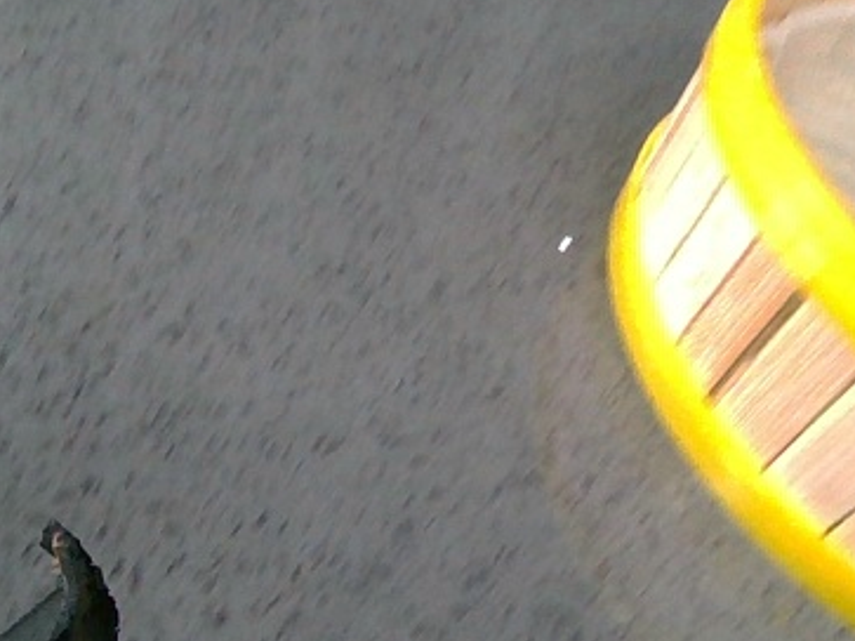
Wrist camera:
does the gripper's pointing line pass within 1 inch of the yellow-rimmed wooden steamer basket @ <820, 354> nope
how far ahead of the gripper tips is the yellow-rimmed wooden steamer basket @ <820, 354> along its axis 3.2 inches
